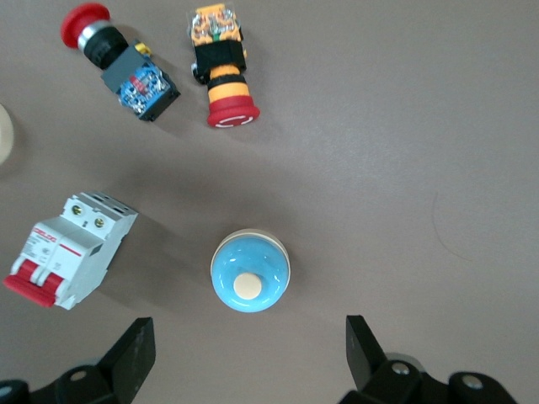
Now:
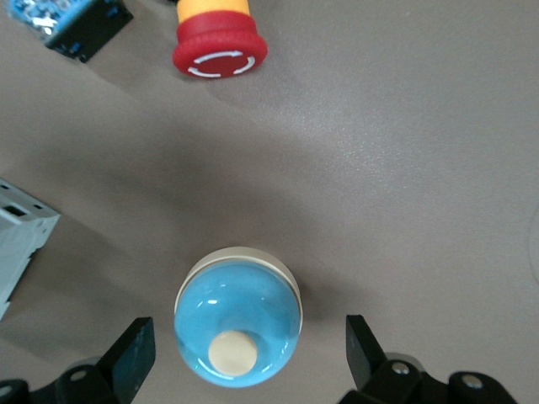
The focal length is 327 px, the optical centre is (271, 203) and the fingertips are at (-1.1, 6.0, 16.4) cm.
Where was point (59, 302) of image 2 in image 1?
[138, 269]
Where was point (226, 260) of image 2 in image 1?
[241, 235]
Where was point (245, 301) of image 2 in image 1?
[254, 257]
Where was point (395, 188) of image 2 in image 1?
[344, 187]
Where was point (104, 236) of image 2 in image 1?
[165, 226]
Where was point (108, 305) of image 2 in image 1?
[168, 270]
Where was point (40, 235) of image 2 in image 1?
[127, 226]
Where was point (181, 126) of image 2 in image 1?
[211, 156]
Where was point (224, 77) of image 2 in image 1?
[235, 126]
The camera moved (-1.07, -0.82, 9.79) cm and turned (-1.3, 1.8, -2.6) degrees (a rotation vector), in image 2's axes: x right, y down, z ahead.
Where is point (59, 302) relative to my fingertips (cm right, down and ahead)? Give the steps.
In image 1: (138, 269)
Lens distortion: small
Corrected for the turn = (138, 269) rotated by (1.3, -1.8, 2.6) degrees = (124, 256)
Disparity in x = 124 - 59 = 65 px
Pixels from centre = 124 - 271 = -147 px
Depth = (focal length * move right - pixels from centre * move ahead) / disparity = (327 * (-1.07) - (-147) * 9.79) / 65 = (-349.89 - (-1439.13)) / 65 = 1089.24 / 65 = 16.8 cm
Right of the camera: about -11.0 cm
Down from the camera: about 5.2 cm
Offset = (right, down, depth) - fingertips = (-11.0, 5.2, 16.8) - (-1.1, 6.0, 16.4) = (-9.9, -0.8, 0.4) cm
Between the fingers? no
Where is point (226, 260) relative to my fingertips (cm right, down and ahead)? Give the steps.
In image 1: (241, 235)
Lens distortion: small
Corrected for the turn = (241, 235) rotated by (1.3, -1.8, 2.6) degrees = (229, 226)
Disparity in y = 226 - 260 = -34 px
Pixels from centre = 226 - 203 = 23 px
Depth = (focal length * move down - pixels from centre * move ahead) / disparity = (327 * (-0.82) - 23 * 9.79) / (-34) = (-268.14 - 225.17) / (-34) = -493.31 / (-34) = 14.5 cm
Right of the camera = (x - centre x) * depth / focal length = (226 - 271) * 14.5 / 327 = -2.0 cm
Down from the camera = (y - centre y) * depth / focal length = (260 - 203) * 14.5 / 327 = 2.5 cm
Offset = (right, down, depth) - fingertips = (-2.0, 2.5, 14.5) - (-1.1, 6.0, 16.4) = (-0.9, -3.5, -1.9) cm
Between the fingers? no
